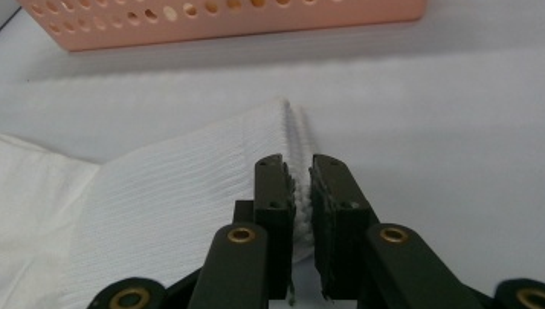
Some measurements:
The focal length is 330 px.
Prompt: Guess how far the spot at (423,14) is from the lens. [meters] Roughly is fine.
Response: ~0.18 m

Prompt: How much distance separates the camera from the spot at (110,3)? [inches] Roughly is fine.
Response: ~8 in

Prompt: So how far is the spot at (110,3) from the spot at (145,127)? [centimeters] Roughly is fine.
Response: ~9 cm

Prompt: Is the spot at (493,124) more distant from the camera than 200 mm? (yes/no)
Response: no

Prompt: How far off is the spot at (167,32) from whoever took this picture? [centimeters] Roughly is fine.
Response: ~22 cm

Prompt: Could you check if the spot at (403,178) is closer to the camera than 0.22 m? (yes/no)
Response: yes

